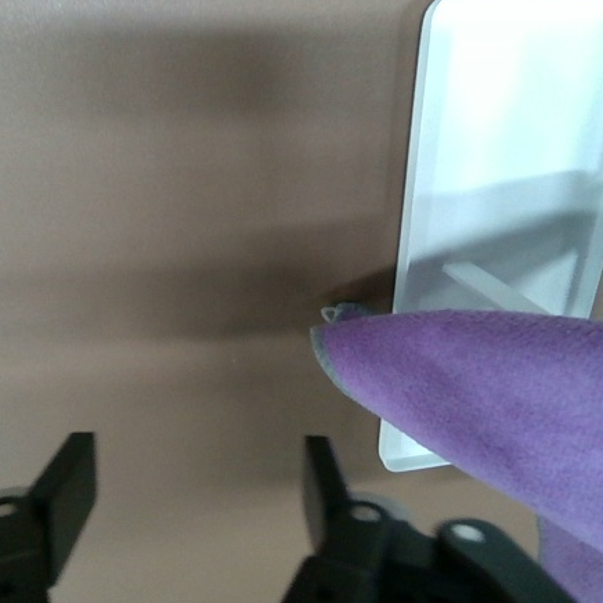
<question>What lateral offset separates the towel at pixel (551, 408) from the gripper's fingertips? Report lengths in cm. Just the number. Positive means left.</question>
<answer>-10.8</answer>
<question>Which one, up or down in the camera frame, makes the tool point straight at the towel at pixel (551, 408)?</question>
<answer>up</answer>
